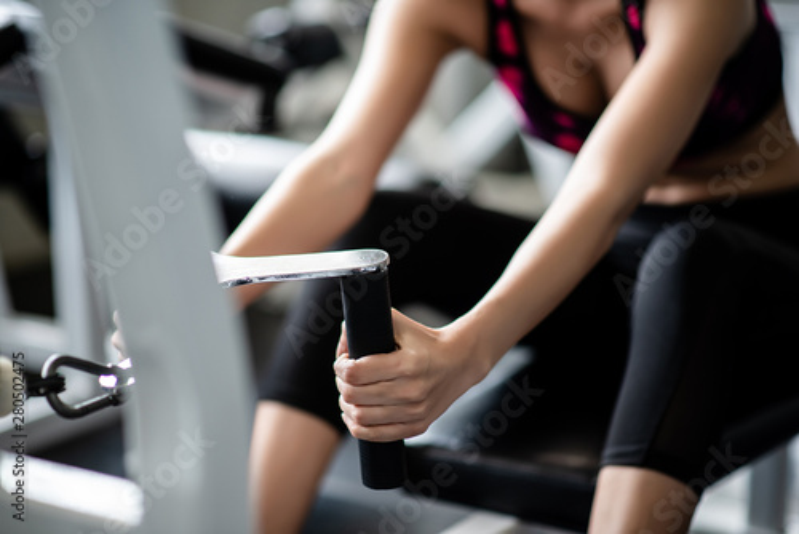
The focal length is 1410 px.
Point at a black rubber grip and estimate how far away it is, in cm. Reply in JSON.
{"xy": [371, 342], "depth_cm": 88.6}
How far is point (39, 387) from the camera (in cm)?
93.6
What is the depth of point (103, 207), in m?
0.850
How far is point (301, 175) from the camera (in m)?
1.252
